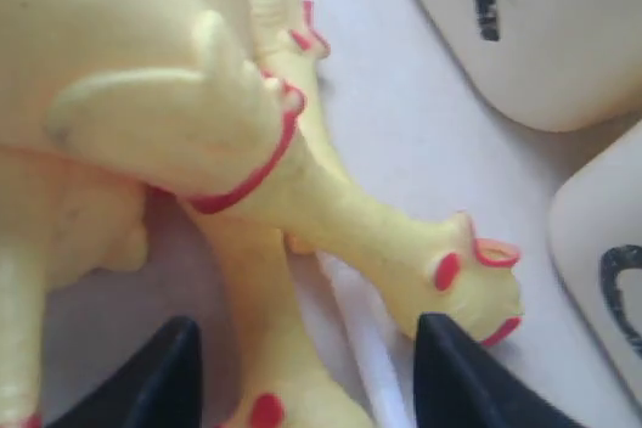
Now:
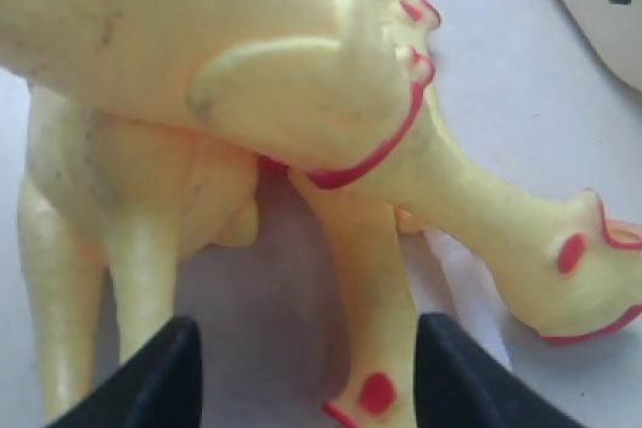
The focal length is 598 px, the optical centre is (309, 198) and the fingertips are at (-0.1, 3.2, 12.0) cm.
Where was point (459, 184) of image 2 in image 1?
[335, 208]
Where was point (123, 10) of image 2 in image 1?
out of view
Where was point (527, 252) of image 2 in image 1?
[405, 271]
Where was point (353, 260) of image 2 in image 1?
[241, 283]
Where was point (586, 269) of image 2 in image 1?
[461, 286]
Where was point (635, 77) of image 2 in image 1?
[509, 108]
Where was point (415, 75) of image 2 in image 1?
[286, 106]
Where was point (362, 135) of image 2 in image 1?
[233, 163]
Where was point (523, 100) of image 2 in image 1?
[408, 128]
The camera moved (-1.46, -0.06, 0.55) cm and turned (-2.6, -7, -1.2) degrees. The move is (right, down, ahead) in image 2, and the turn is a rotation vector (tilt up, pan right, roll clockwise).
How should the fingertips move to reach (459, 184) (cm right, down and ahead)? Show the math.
Same point in image 1: (335, 208)
Lens distortion: small
Without the rotation = (335, 208) rotated by (2.6, 7, 1.2) degrees = (409, 182)
Disparity in x = 409 - 459 = -50 px
Pixels from centre = 409 - 309 = 100 px
Depth = (focal length × move right - pixels from centre × move ahead) / disparity = (598 × (-1.46) - 100 × 0.55) / (-50) = (-873.08 - 55) / (-50) = -928.08 / (-50) = 18.6 cm
Right of the camera = (x - centre x) × depth / focal length = (459 - 309) × 18.6 / 598 = 4.7 cm
Down from the camera = (y - centre y) × depth / focal length = (184 - 198) × 18.6 / 598 = -0.4 cm
From the fingertips = (right, down, depth) - fingertips = (4.7, -0.4, 18.6) - (-0.1, 3.2, 12.0) = (4.8, -3.6, 6.6) cm
Between the fingers? no
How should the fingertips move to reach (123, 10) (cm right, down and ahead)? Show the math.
Same point in image 1: out of view, so can't triangulate
Estimated depth ≈ 12.0 cm
Right of the camera = (x - centre x) × depth / focal length = (123 - 309) × 12.0 / 598 = -3.7 cm
Down from the camera = (y - centre y) × depth / focal length = (10 - 198) × 12.0 / 598 = -3.8 cm
From the fingertips = (right, down, depth) - fingertips = (-3.7, -3.8, 12.0) - (-0.1, 3.2, 12.0) = (-3.6, -7.0, 0.0) cm
Between the fingers? no
